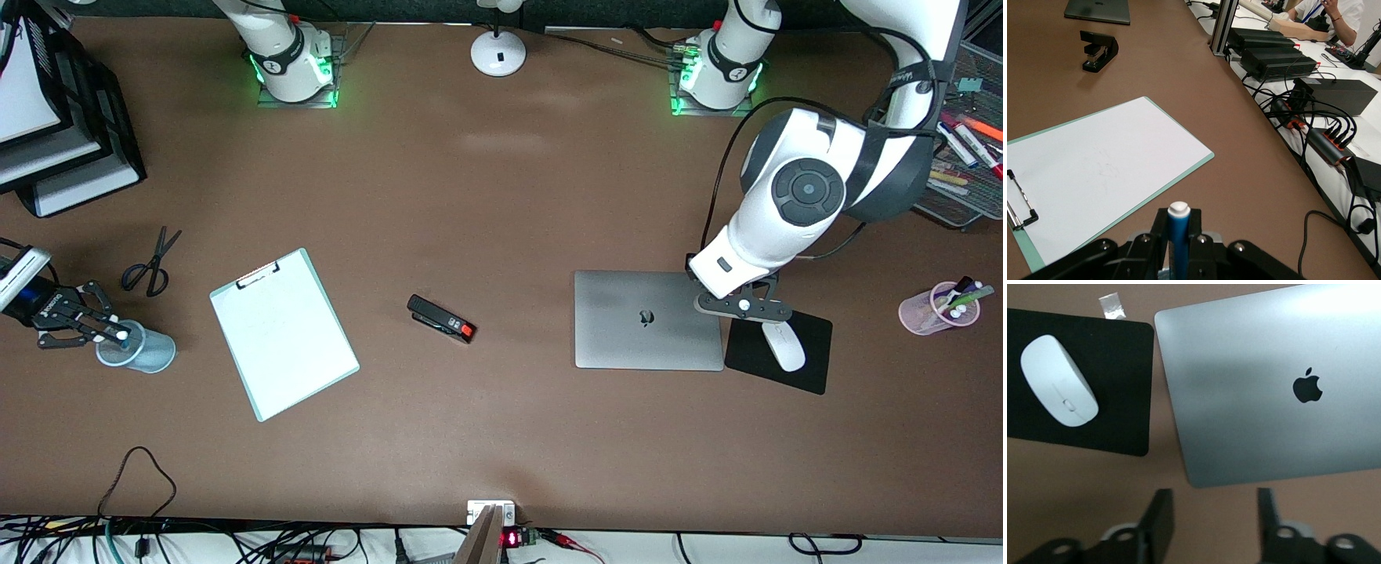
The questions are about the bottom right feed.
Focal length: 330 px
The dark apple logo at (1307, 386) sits 22.4 centimeters from the gripper's fingertips.
